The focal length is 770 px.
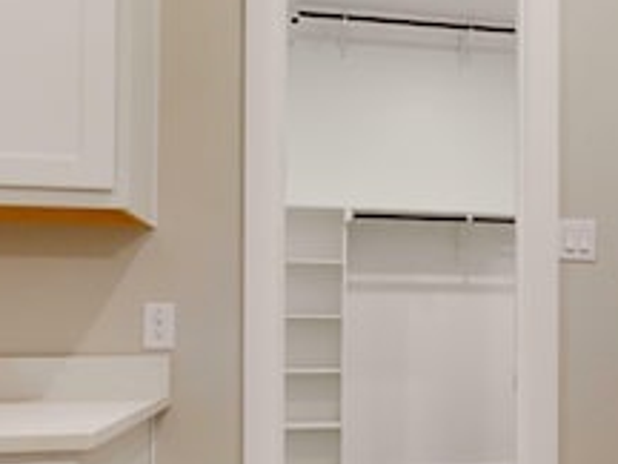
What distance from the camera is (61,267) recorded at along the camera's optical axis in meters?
1.96

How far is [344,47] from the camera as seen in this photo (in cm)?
463

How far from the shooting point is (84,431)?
4.33ft

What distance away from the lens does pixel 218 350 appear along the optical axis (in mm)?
1968

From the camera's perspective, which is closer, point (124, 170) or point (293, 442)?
point (124, 170)

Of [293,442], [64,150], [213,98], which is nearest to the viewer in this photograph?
[64,150]

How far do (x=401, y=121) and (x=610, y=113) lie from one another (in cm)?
262

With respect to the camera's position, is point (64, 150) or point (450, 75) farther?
point (450, 75)

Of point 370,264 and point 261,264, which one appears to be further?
point 370,264

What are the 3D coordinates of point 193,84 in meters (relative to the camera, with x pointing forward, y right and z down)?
(2.06, -0.27, -0.36)

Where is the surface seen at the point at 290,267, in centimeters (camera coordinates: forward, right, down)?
(457, -8, 22)

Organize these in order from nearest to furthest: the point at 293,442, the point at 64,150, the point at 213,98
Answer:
1. the point at 64,150
2. the point at 213,98
3. the point at 293,442

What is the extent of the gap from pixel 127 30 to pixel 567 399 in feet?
4.58

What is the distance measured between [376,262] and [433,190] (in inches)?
21.9

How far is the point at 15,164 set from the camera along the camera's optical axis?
170cm

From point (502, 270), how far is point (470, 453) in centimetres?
115

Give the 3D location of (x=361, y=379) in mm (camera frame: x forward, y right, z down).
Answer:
(4514, 332, 884)

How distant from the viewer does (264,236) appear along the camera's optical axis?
199 cm

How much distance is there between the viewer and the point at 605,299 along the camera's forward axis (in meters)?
2.01

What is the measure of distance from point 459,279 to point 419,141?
0.86 m

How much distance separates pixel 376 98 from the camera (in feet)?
15.3

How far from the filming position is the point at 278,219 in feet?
6.60

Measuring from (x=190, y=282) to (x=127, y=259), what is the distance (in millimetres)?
156
